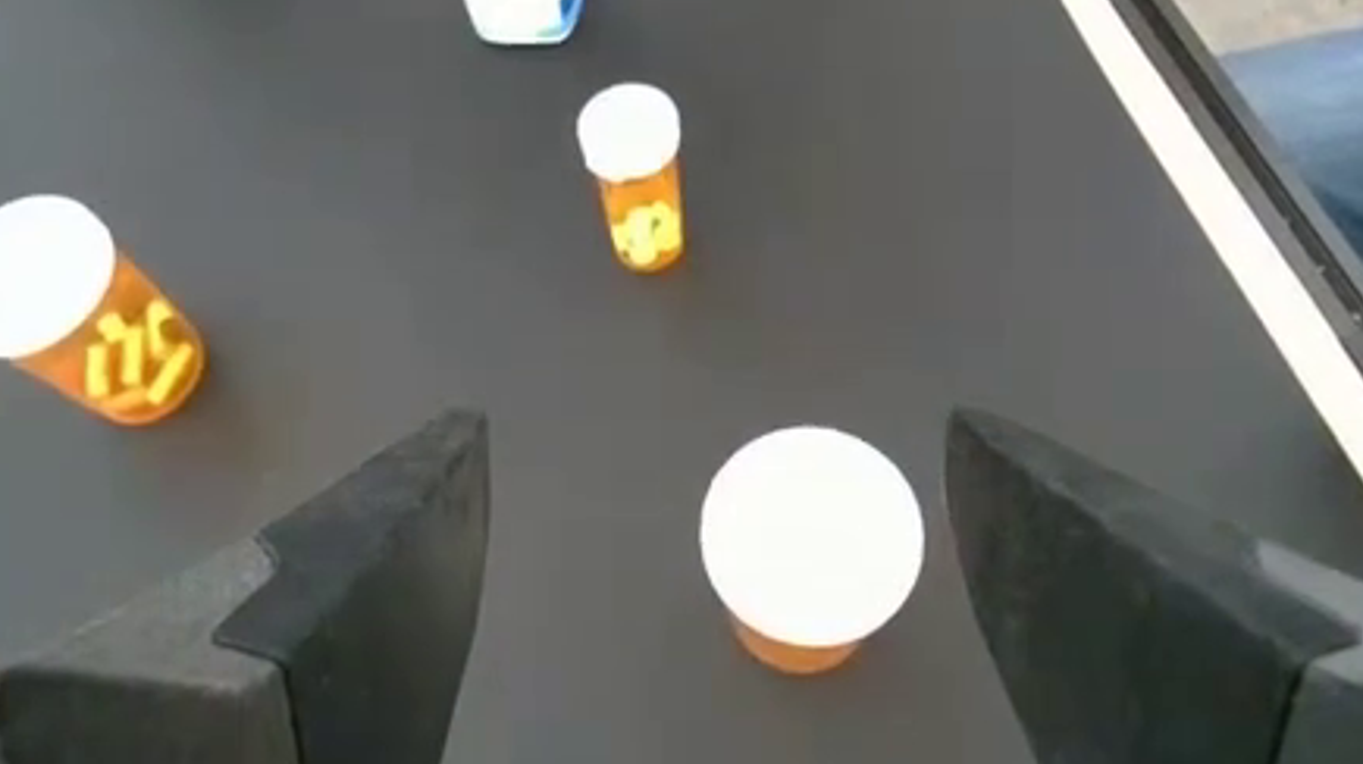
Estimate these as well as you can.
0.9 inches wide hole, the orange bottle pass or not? Nope.
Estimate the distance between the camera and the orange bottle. 8.2 inches.
